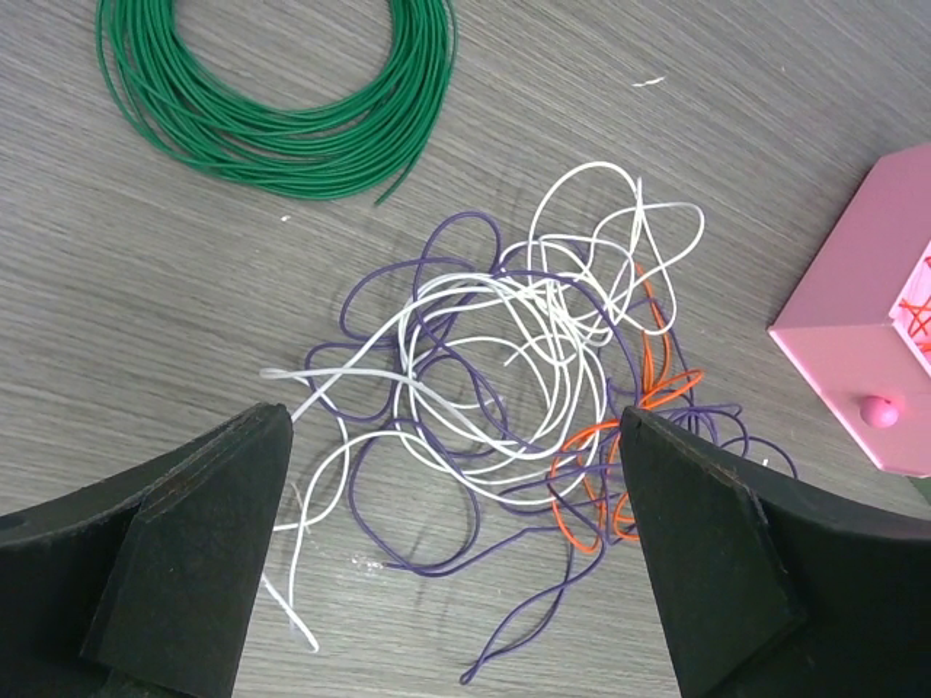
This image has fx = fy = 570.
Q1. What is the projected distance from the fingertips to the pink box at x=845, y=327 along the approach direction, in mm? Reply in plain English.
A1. 125 millimetres more.

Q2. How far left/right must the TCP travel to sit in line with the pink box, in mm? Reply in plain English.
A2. About 212 millimetres right.

